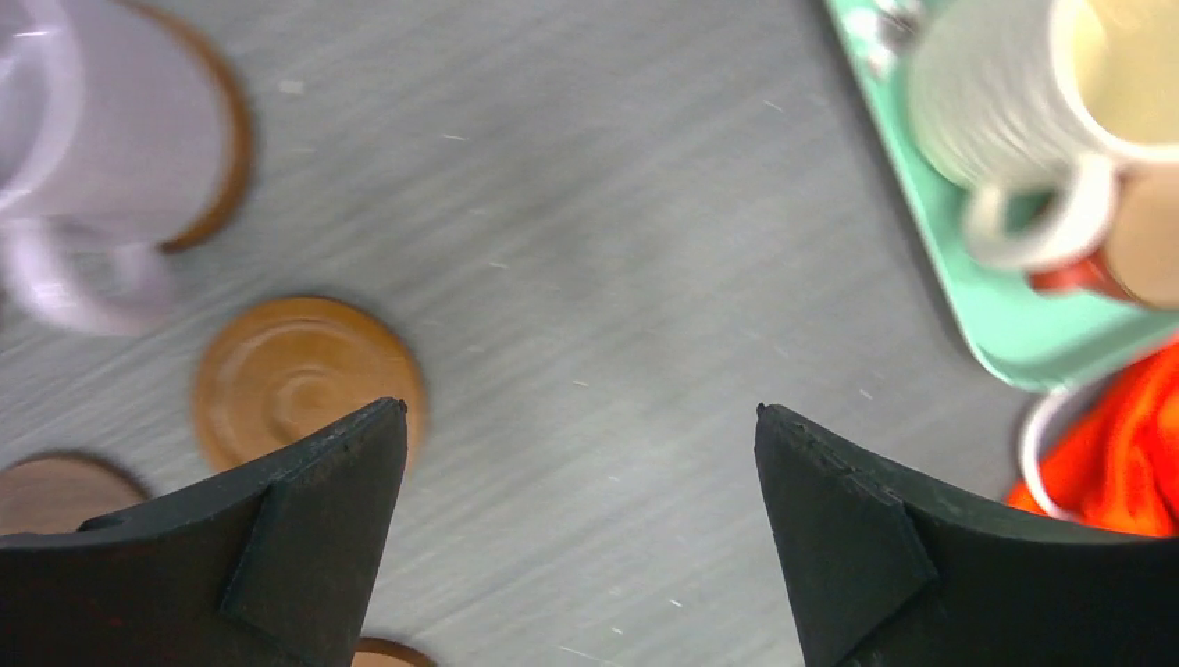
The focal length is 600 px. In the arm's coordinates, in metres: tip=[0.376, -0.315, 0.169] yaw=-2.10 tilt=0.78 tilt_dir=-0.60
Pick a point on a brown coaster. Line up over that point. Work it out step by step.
Brown coaster: at (305, 360)
Spot straight below the gripper: (563, 346)
Gap right in the picture: about -0.123 m
Gap up in the picture: about -0.004 m
Picture right, in the arm's axes = (cos(yaw), sin(yaw)) = (cos(-2.10), sin(-2.10)) = (-0.505, -0.863)
Picture up, in the arm's axes = (-sin(yaw), cos(yaw)) = (0.863, -0.505)
Move = gap right * picture right + gap up * picture up = -0.123 * (-0.505, -0.863) + (-0.004) * (0.863, -0.505) = (0.059, 0.108) m
New position = tip + move = (0.376, -0.315) + (0.059, 0.108) = (0.435, -0.207) m
Distance to move = sqrt(0.059^2 + 0.108^2) = 0.123 m
Lined up before moving (within 0.02 m)? 0.123 >= 0.02, so no
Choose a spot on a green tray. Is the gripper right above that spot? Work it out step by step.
Green tray: at (1050, 341)
Spot straight below the gripper: (563, 346)
Gap right in the picture: about 0.252 m
Gap up in the picture: about 0.001 m
Picture right, in the arm's axes = (cos(yaw), sin(yaw)) = (cos(-2.10), sin(-2.10)) = (-0.505, -0.863)
Picture up, in the arm's axes = (-sin(yaw), cos(yaw)) = (0.863, -0.505)
Move = gap right * picture right + gap up * picture up = 0.252 * (-0.505, -0.863) + 0.001 * (0.863, -0.505) = (-0.126, -0.218) m
New position = tip + move = (0.376, -0.315) + (-0.126, -0.218) = (0.250, -0.533) m
Distance to move = sqrt((-0.126)^2 + (-0.218)^2) = 0.252 m
Lined up (within 0.02 m)? 0.252 >= 0.02, so no
